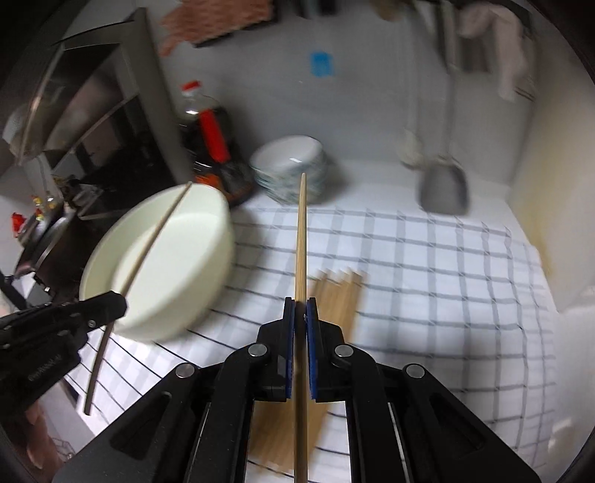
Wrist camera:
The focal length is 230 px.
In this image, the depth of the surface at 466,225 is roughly 271 mm.
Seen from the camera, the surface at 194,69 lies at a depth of 311 mm.
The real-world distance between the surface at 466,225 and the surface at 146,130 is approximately 605 mm.
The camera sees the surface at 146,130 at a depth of 344 mm.
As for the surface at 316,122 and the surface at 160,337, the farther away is the surface at 316,122.
